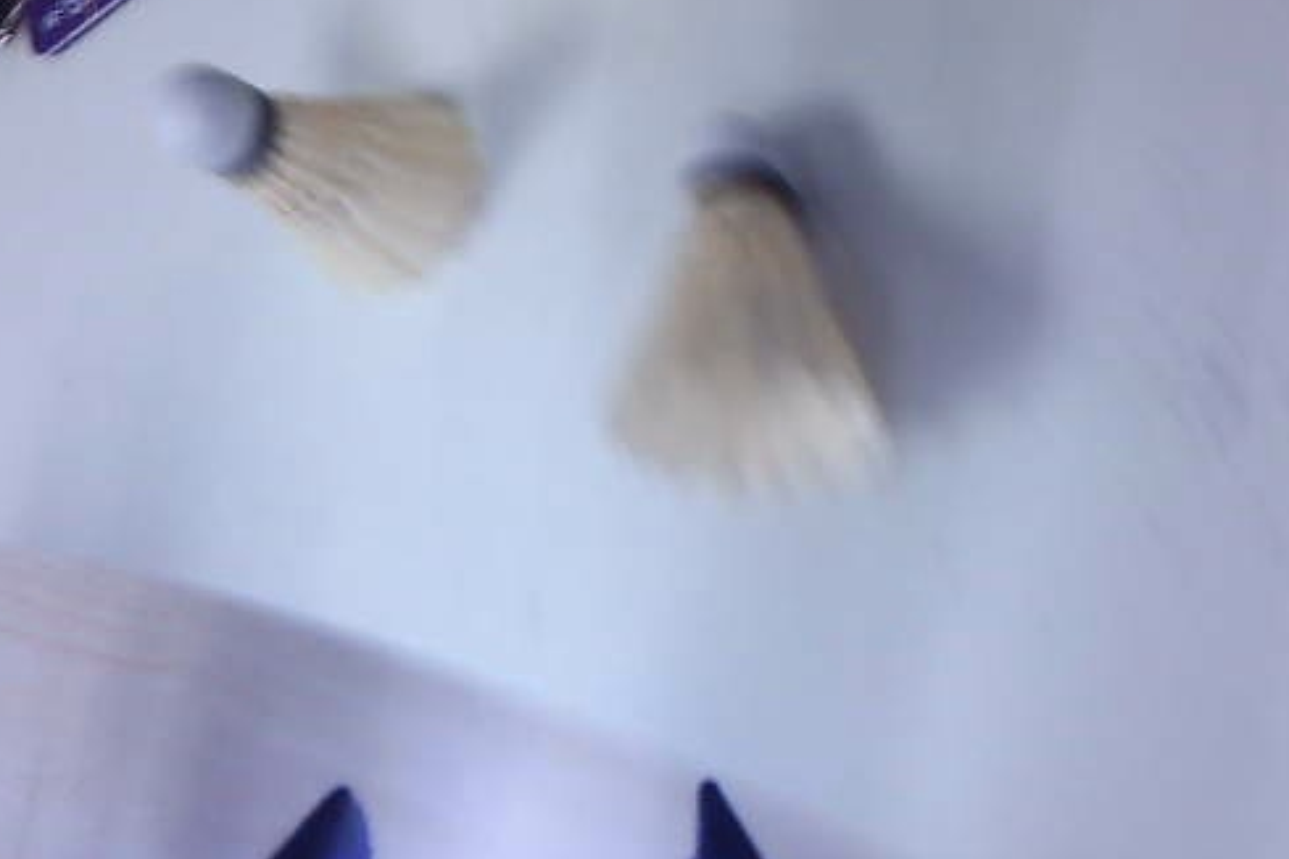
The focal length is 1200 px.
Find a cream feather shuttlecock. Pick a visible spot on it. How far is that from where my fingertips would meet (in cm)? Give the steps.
Where the fingertips would meet: at (535, 800), depth ≈ 9.6 cm
Cream feather shuttlecock: at (378, 177), depth ≈ 32.7 cm
Forward = object depth − fingertip depth = 32.7 − 9.6 = 23.1 cm
Right of the fingertips ≈ -6.5 cm
Down from the fingertips ≈ -8.0 cm
Total distance = √(forward² + right² + down²) = √(23.1² + (-6.5)² + (-8.0)²) = 25.3 cm
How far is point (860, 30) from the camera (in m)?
0.310
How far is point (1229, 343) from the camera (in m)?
0.252
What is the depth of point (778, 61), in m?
0.320
